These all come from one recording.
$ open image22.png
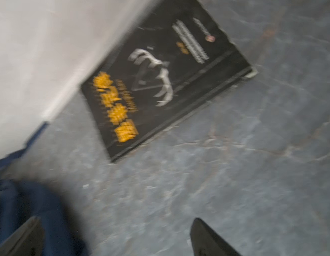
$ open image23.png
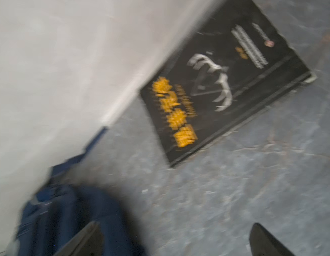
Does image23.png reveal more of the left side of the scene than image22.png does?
Yes.
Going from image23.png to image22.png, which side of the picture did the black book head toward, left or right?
Left.
